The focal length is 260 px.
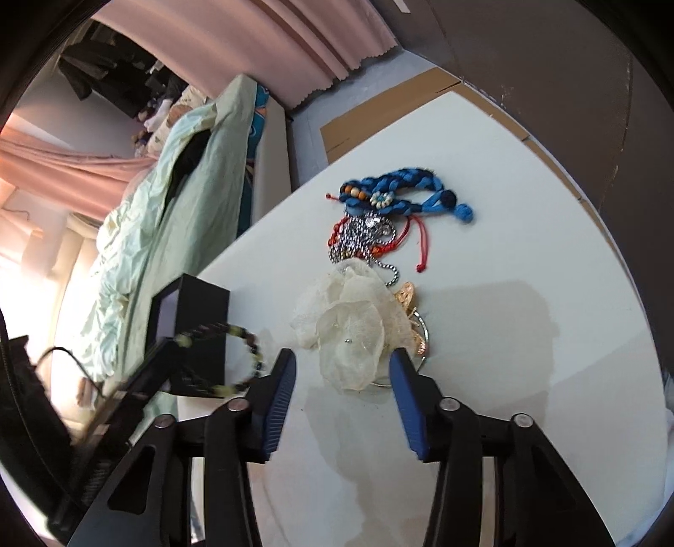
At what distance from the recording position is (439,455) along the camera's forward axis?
61 millimetres

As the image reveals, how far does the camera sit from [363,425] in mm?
141

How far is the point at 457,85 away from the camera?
28.13 inches

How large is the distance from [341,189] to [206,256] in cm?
36.5

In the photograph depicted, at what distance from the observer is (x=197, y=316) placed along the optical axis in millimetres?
219

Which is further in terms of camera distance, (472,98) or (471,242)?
(472,98)

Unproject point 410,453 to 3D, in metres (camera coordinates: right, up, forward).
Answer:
(0.039, -0.091, 0.120)

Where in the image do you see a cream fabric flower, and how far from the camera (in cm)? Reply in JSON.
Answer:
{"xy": [350, 328], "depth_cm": 12.2}

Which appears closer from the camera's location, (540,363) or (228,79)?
(540,363)

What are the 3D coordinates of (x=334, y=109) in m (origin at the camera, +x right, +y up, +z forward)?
(-0.032, 0.934, 1.107)

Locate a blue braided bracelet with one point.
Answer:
(405, 192)

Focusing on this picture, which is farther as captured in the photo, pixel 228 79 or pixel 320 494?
pixel 228 79

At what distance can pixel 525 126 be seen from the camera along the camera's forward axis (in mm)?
512

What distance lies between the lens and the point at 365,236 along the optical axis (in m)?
0.17

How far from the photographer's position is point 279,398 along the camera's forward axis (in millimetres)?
89

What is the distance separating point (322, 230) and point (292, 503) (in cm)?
22.0

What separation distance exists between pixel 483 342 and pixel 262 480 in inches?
7.75

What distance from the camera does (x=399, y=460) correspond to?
12.1 cm

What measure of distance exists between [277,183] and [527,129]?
833 mm
